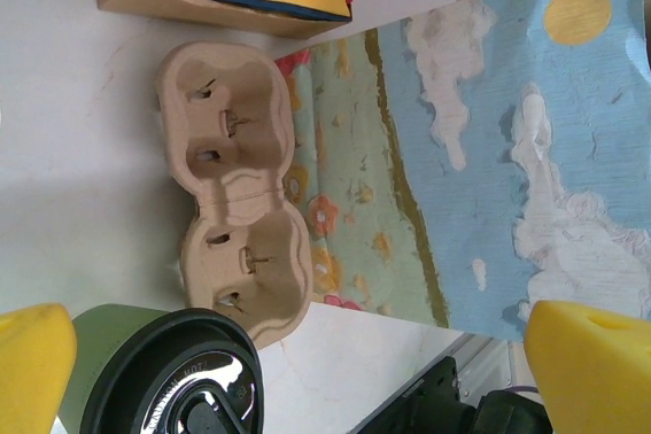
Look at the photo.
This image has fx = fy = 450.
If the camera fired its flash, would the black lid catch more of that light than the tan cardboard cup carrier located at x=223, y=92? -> yes
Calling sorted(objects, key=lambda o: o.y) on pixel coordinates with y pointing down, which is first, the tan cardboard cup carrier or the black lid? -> the tan cardboard cup carrier
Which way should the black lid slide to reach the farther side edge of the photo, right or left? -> right
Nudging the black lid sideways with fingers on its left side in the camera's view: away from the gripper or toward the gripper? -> toward the gripper
